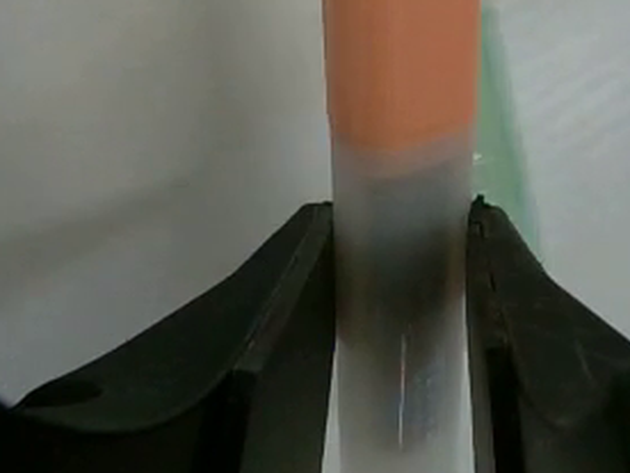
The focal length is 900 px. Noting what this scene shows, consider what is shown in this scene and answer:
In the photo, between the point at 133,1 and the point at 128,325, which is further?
the point at 128,325

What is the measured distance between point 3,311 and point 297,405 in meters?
0.09

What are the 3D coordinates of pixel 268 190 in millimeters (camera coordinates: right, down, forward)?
(-9, -10, 185)

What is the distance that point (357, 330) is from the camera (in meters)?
0.14

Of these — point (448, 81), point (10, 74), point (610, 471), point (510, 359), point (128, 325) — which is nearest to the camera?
point (610, 471)

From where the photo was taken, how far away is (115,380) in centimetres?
8.2

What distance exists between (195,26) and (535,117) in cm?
7.6

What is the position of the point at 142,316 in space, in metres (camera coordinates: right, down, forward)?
(-0.034, 0.015, 0.188)

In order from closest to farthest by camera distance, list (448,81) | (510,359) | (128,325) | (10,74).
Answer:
(510,359)
(448,81)
(10,74)
(128,325)

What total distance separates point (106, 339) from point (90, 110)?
47 millimetres

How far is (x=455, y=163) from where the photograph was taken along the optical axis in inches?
4.99

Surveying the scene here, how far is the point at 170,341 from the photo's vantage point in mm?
92

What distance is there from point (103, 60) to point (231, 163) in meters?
0.03

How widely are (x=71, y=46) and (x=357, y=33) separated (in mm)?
72

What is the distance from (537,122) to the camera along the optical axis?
0.19 metres

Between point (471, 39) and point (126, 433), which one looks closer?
point (126, 433)

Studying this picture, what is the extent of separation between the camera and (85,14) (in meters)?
0.16

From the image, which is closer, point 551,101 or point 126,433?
point 126,433

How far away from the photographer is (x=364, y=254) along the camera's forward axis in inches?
5.17

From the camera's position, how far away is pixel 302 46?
176 millimetres

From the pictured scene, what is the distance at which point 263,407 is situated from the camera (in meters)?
0.09

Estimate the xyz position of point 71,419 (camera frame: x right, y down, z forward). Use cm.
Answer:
(-1.7, 1.3, 6.8)

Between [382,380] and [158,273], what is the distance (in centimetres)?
6.2
